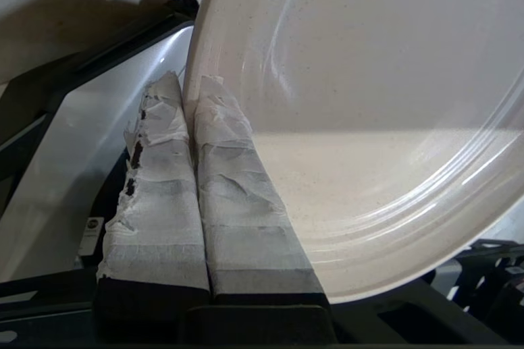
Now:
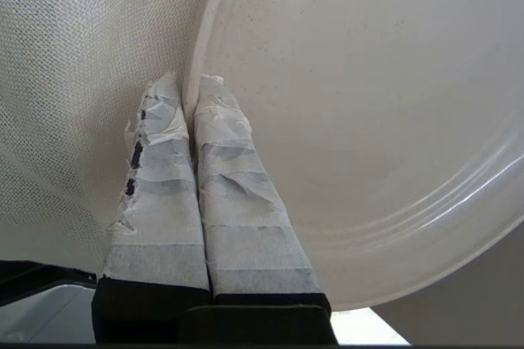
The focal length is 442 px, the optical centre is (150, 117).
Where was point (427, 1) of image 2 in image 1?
out of view
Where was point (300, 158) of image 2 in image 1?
out of view
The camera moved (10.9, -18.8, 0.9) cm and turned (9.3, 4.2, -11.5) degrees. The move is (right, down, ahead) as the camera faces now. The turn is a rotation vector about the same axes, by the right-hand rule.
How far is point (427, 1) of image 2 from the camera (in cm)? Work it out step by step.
Match in image 1: out of view, so can't triangulate
Estimated depth: about 16.9 cm
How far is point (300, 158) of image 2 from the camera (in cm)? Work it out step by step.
Match in image 1: out of view, so can't triangulate
Estimated depth: about 17.9 cm
